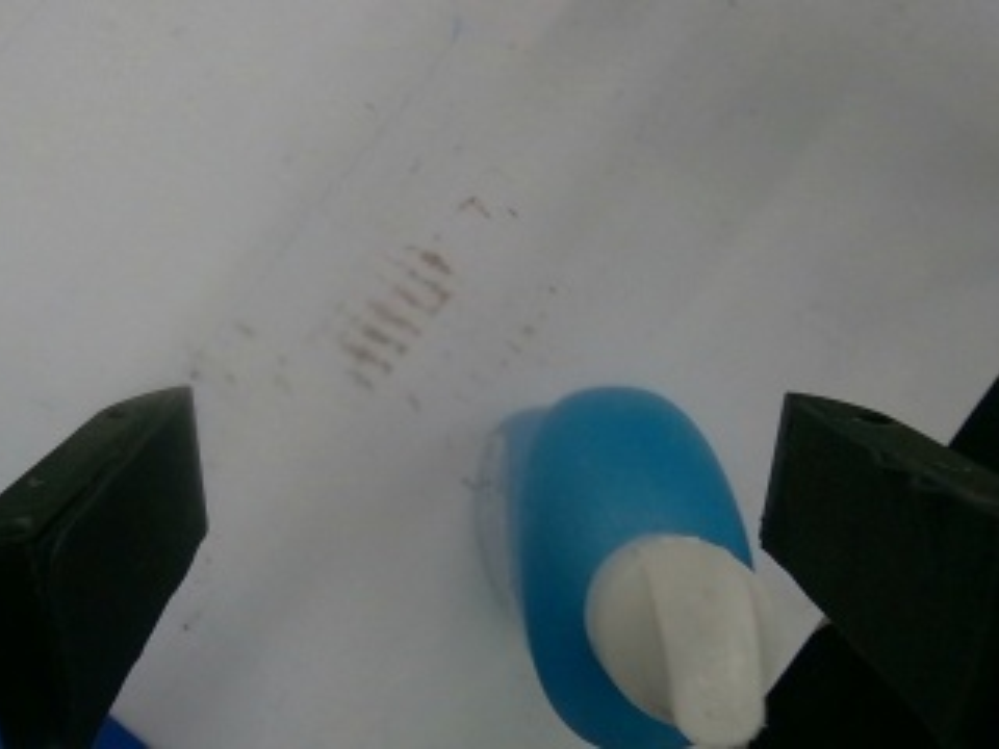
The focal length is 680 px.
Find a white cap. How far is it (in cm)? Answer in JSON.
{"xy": [675, 600], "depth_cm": 11.8}
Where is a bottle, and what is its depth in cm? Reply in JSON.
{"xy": [613, 532], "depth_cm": 13.8}
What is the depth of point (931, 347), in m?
0.32
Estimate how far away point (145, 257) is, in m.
0.33
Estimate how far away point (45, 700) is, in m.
0.07
